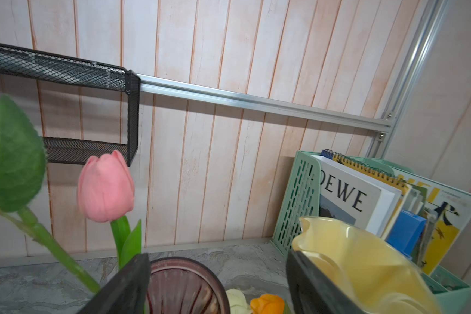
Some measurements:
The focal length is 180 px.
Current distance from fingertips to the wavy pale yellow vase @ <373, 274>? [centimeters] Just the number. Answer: 27
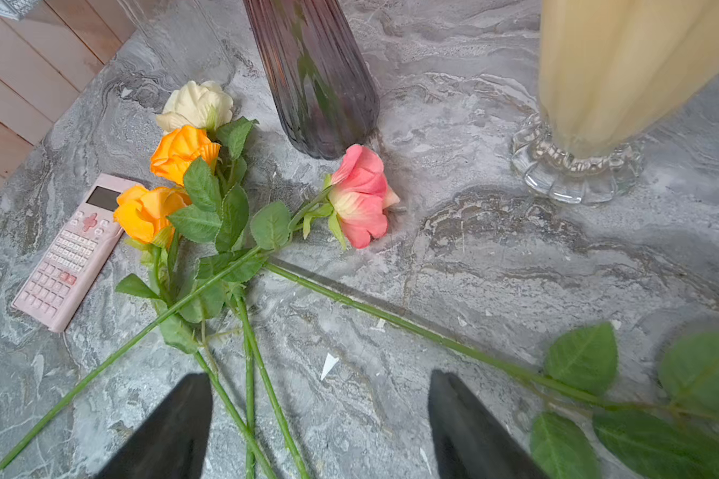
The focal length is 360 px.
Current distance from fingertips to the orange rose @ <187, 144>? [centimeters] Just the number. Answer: 32
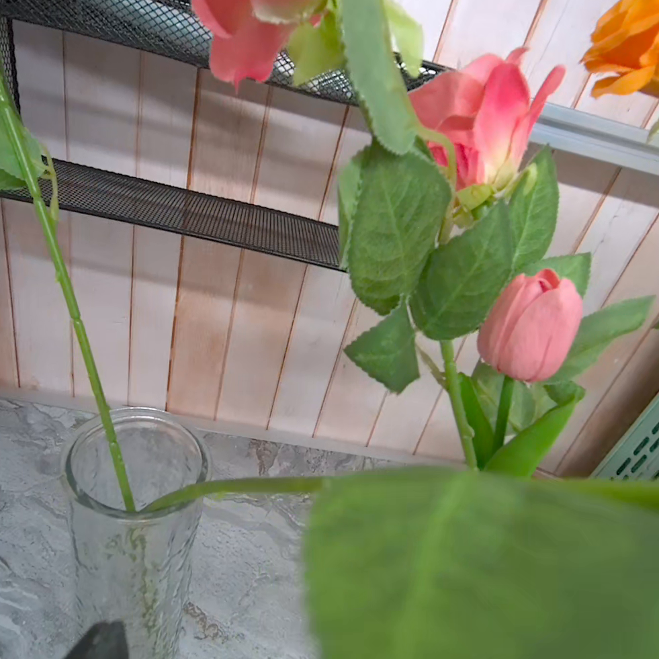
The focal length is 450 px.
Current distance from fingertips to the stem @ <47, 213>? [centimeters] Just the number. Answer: 19
